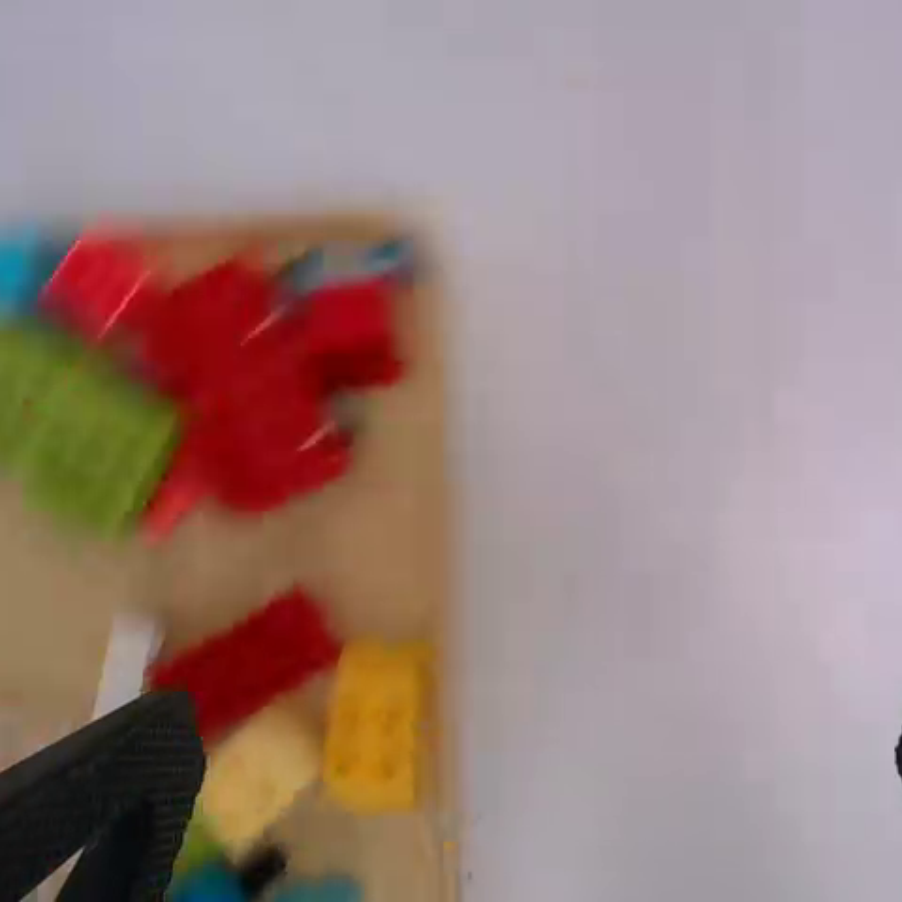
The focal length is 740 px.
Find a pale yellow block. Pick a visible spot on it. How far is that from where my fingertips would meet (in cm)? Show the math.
Where the fingertips would meet: pixel (553, 724), depth ≈ 9.5 cm
Pale yellow block: pixel (267, 762), depth ≈ 26.9 cm
Forward = object depth - fingertip depth = 26.9 - 9.5 = 17.4 cm
Right of the fingertips ≈ -10.5 cm
Down from the fingertips ≈ 7.8 cm
Straight-line distance = √(forward² + right² + down²) = √(17.4² + (-10.5)² + 7.8²) = 21.8 cm
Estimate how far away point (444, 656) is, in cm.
28.7
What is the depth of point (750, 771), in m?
0.279
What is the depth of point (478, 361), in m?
0.292
